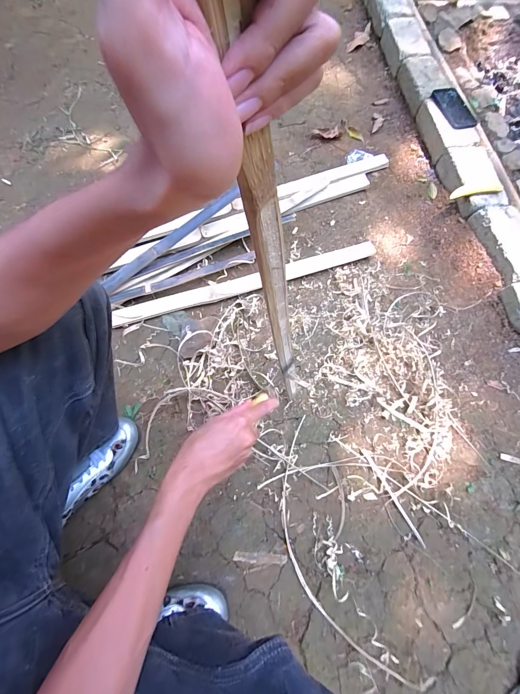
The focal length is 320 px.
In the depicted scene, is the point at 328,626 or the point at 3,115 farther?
the point at 3,115

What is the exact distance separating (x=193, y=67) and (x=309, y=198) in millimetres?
820

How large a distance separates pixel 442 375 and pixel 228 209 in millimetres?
642

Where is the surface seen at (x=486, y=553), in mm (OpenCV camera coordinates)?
(398, 358, 582)

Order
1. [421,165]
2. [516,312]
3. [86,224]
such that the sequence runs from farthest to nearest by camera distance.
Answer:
[421,165]
[516,312]
[86,224]

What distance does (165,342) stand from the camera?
0.709m

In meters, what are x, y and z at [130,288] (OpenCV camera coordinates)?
(-0.287, -0.134, 0.718)

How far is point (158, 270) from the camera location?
73.9 centimetres

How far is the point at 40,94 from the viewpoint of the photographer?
1006 mm

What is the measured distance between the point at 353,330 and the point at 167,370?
40.4 centimetres

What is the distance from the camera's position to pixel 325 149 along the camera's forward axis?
922 mm

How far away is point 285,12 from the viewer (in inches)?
4.09

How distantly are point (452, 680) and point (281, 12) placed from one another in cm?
81.2

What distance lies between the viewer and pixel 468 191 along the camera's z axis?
76.7 centimetres

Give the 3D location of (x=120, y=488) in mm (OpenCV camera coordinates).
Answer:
(-252, 253, 615)

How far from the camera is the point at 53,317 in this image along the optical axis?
233 mm

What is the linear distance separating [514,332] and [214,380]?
0.673 meters

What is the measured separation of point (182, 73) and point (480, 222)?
916 millimetres

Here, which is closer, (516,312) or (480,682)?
(480,682)

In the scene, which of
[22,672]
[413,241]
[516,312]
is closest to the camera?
[22,672]

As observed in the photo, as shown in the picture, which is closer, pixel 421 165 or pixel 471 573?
pixel 471 573

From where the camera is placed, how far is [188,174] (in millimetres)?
115

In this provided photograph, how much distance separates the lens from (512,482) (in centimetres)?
62.0
